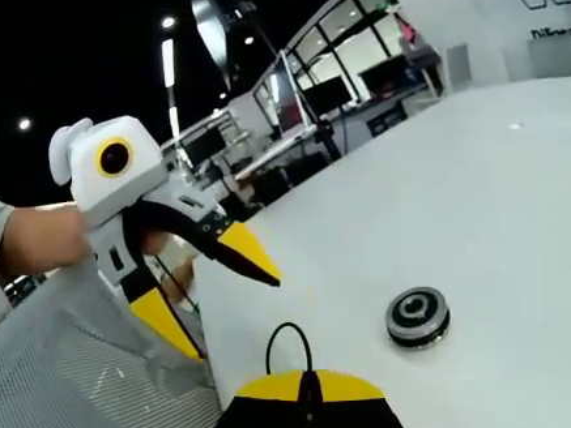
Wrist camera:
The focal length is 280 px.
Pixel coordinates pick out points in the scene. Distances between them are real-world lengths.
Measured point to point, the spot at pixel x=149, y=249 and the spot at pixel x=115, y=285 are 0.08 m apart.
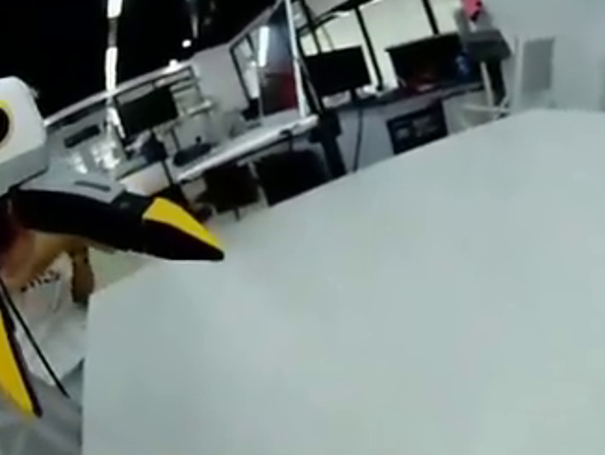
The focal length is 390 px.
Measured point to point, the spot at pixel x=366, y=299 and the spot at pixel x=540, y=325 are 0.14 m apart.
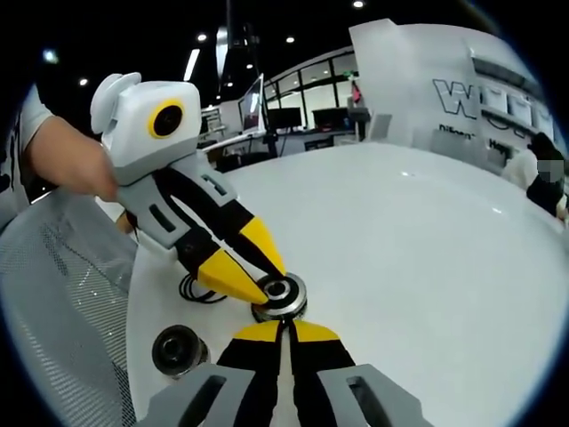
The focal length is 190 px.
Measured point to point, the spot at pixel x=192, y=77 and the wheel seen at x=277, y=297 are 4.13 m apart.
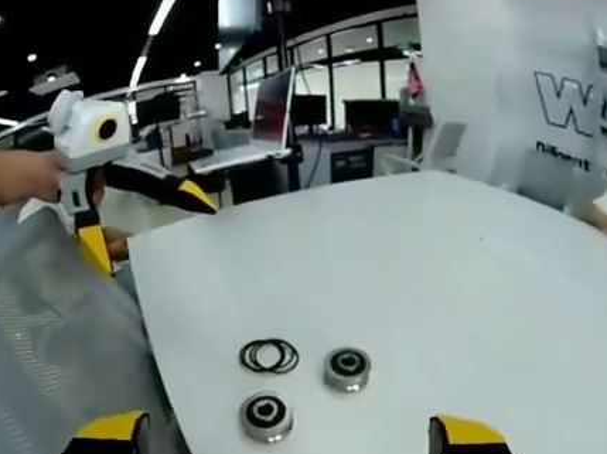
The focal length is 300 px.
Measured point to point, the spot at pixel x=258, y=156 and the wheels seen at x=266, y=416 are 0.67 m apart.
